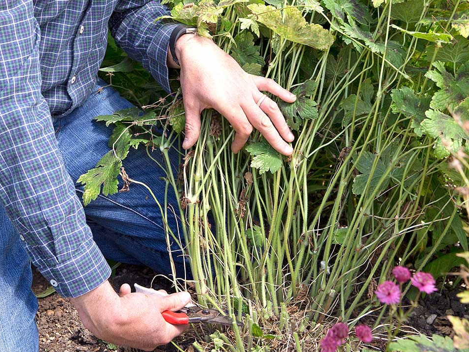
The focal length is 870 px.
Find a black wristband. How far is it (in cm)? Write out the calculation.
Pixel: (176, 36)
Edges: (171, 58), (183, 25)
Span in the image = √((183 - 171)² + (58 - 25)²) = 35 px
Real span ≈ 5.7 cm
Distance = focal length · real span / span in the image = 870 · 5.7 / 35 = 141.7 cm
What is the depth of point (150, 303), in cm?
129.3
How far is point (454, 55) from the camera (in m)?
1.250
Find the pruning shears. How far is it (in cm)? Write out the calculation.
Pixel: (190, 312)
Edges: (134, 288), (241, 325)
Span in the image = √((241 - 134)² + (325 - 288)²) = 113 px
Real span ≈ 17.0 cm
Distance = focal length · real span / span in the image = 870 · 17.0 / 113 = 130.9 cm
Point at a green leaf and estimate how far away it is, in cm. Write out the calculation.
Pixel: (292, 26)
Edges: (247, 6), (332, 43)
Span in the image = √((332 - 247)² + (43 - 6)²) = 93 px
Real span ≈ 13.5 cm
Distance = focal length · real span / span in the image = 870 · 13.5 / 93 = 126.3 cm
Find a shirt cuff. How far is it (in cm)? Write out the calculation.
Pixel: (78, 272)
Edges: (50, 283), (107, 262)
Span in the image = √((107 - 50)² + (283 - 262)²) = 61 px
Real span ≈ 8.7 cm
Distance = focal length · real span / span in the image = 870 · 8.7 / 61 = 124.1 cm
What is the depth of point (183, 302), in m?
1.319
